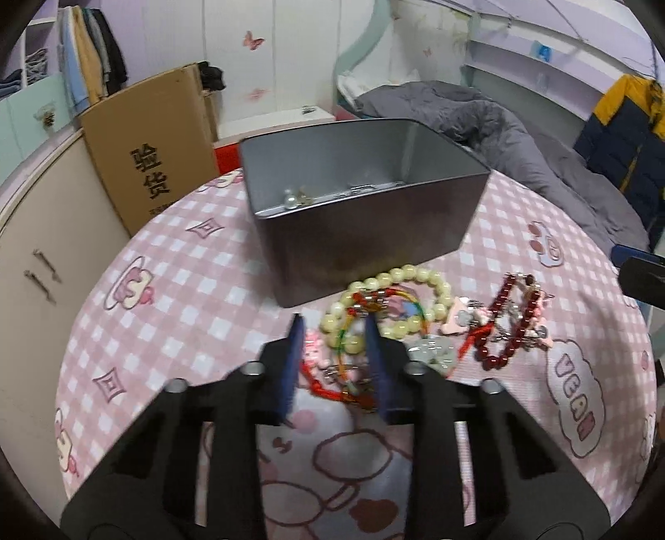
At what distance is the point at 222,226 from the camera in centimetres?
19.2

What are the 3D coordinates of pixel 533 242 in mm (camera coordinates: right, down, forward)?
(187, -14, 189)

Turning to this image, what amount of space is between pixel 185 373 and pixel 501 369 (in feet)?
0.593

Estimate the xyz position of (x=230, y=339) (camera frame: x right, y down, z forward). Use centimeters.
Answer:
(-5.9, 4.6, 13.1)

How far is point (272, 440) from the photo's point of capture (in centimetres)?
9.6

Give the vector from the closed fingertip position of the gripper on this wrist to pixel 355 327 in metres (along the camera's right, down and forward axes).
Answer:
(0.012, 0.004, 0.007)

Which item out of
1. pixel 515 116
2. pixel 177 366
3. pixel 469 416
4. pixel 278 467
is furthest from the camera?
pixel 515 116

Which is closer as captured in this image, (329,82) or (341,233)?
(341,233)

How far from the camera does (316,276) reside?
0.444ft

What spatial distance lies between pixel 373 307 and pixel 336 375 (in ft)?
0.142

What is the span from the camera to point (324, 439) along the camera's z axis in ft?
0.322

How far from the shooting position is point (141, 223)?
0.824 m

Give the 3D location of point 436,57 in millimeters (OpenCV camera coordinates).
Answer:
(768, -1509, 1387)

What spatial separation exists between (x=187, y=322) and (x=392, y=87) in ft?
5.227

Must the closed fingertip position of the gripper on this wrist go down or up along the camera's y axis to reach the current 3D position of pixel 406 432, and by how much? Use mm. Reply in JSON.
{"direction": "down", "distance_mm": 50}

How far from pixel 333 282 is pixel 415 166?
133mm

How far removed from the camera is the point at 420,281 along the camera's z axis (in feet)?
0.521

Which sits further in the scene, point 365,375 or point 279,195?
point 279,195

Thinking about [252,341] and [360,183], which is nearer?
[252,341]

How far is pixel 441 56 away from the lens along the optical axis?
1.391 metres

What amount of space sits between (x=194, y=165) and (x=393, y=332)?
0.940 metres

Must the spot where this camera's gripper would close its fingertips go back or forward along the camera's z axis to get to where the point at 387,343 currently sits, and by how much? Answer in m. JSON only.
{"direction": "back", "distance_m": 0.035}

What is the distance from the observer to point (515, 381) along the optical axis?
110 millimetres

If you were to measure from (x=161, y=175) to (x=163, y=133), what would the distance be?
164mm

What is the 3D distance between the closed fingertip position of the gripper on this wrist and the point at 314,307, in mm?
22

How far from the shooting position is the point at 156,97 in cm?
54.5

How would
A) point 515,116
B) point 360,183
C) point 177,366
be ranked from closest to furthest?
point 177,366 → point 360,183 → point 515,116
